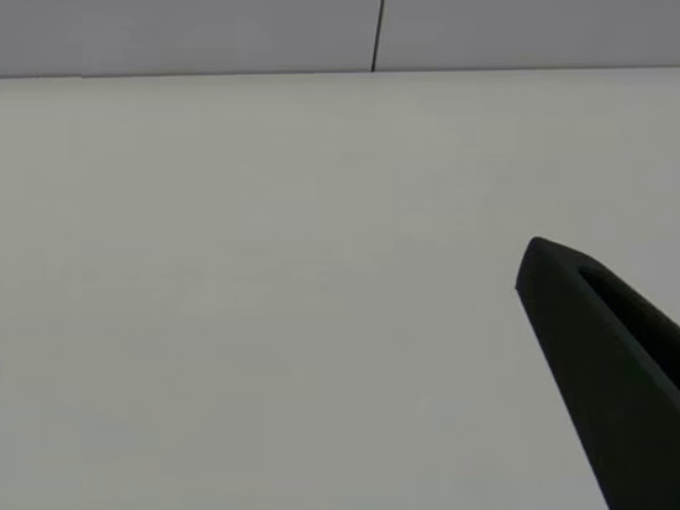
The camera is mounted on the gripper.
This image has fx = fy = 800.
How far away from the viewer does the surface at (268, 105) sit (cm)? roughly 69.9 centimetres
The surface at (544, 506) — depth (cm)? roughly 40.0 centimetres
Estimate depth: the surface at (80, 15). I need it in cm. roughly 68.7 centimetres
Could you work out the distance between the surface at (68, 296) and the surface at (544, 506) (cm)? roughly 29.1 centimetres
